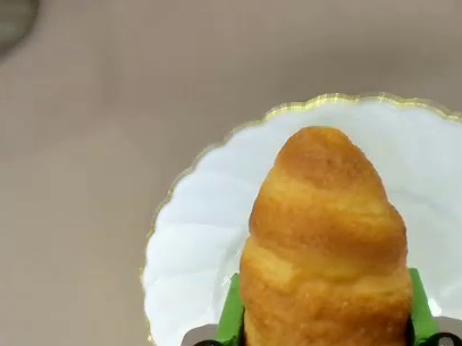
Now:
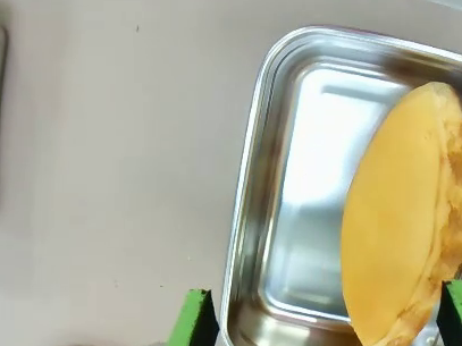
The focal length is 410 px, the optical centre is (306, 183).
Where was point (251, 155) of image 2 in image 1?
out of view
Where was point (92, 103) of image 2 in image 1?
out of view
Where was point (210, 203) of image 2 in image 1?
out of view
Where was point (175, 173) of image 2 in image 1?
out of view
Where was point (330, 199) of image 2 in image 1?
out of view
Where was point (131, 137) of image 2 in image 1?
out of view
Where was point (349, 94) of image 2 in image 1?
out of view
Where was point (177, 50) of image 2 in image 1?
out of view
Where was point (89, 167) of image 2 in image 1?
out of view
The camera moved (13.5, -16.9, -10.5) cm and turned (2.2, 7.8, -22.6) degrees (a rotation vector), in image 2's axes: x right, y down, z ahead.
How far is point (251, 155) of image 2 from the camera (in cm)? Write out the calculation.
In image 1: out of view, so can't triangulate
Depth ≈ 19.4 cm
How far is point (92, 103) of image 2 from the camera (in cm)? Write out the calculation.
In image 1: out of view, so can't triangulate
Depth ≈ 25.0 cm
